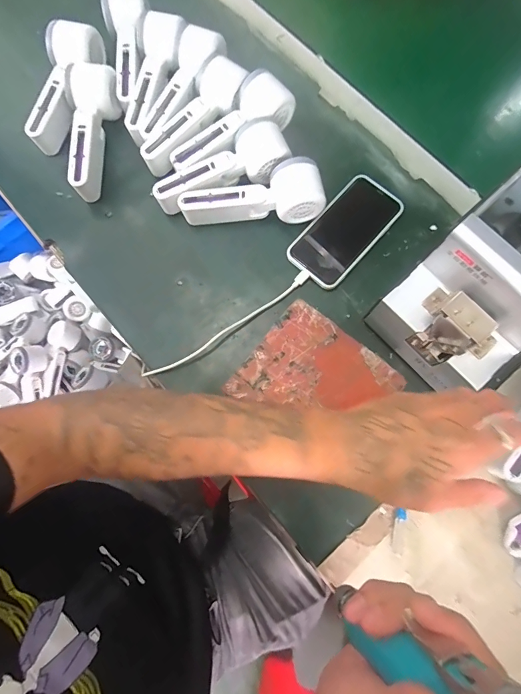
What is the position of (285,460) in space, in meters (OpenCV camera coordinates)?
(0.019, 0.086, 0.287)

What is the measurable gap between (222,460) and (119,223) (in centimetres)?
33.9

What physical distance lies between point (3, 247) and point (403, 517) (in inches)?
40.33

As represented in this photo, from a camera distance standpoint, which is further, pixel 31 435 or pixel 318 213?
pixel 318 213

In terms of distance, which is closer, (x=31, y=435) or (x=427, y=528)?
(x=31, y=435)

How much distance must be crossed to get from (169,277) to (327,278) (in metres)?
0.189

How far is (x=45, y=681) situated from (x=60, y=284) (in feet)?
2.767

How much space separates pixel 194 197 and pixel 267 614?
1.793ft

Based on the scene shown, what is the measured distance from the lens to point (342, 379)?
0.387 meters

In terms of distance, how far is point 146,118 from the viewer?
45.8 centimetres

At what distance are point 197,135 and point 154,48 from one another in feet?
0.435

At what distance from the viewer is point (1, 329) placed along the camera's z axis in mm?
871

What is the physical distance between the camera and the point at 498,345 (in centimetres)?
35.3

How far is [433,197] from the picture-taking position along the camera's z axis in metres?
0.463

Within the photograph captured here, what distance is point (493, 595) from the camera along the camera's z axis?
37.9cm

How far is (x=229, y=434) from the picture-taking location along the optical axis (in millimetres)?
293

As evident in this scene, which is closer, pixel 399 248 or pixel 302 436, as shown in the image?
pixel 302 436

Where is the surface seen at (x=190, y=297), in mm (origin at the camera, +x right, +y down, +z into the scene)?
(-84, -59, 450)

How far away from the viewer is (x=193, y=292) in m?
0.452

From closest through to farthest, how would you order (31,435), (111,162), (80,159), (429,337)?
1. (31,435)
2. (429,337)
3. (80,159)
4. (111,162)

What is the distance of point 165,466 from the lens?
0.985 ft

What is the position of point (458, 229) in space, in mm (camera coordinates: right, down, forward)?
(162, -96, 308)

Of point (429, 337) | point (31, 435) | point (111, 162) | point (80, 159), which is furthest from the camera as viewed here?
point (111, 162)
